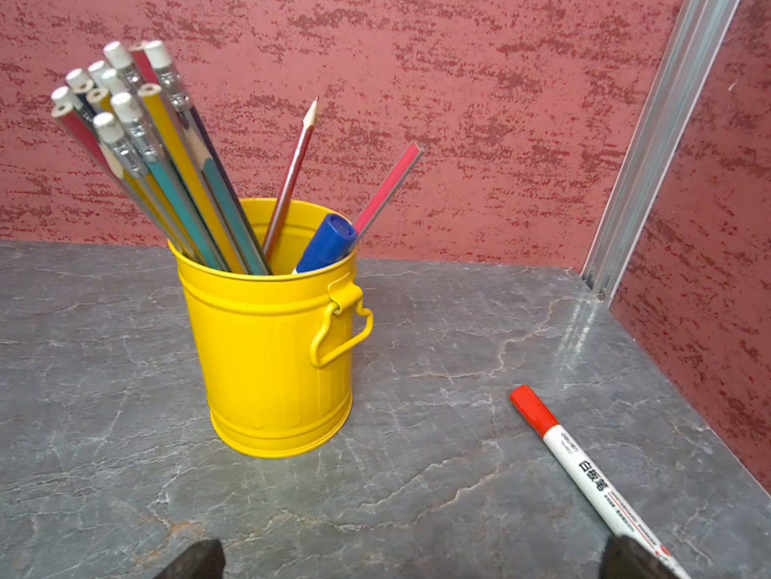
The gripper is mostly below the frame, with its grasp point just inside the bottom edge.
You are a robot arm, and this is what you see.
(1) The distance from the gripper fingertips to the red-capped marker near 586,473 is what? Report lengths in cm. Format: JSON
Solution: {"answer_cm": 18.4}
